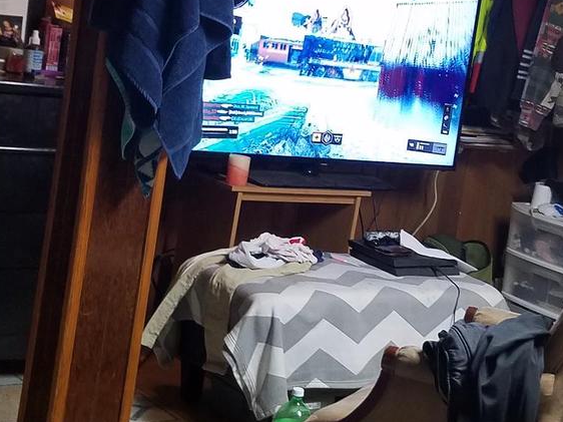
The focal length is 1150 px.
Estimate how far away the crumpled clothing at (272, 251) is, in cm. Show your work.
Opposite edges: (227, 254), (315, 254)
Real span ≈ 31.4 cm
Span in pixels = 315 - 227 = 88 px
Distance from the camera = focal length · real span / span in pixels = 1150 · 31.4 / 88 = 410.3 cm
